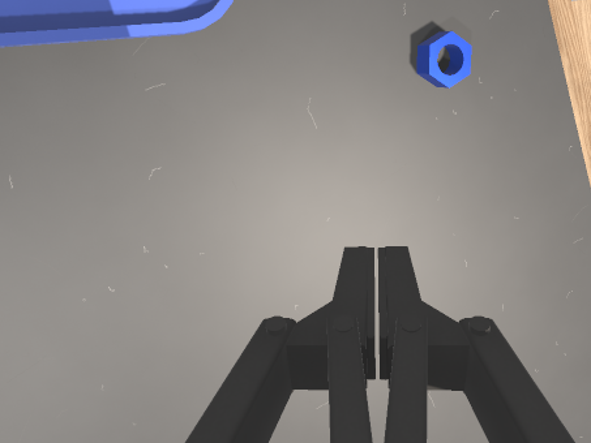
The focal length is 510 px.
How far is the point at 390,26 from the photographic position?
318 millimetres

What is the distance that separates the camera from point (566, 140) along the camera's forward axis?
382 millimetres

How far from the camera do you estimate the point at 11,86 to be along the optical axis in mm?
277

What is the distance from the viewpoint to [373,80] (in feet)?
1.069

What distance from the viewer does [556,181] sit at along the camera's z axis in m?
0.391

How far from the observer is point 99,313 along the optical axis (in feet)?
1.063

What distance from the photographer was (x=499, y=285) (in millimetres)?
404

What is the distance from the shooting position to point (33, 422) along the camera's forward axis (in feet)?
1.092
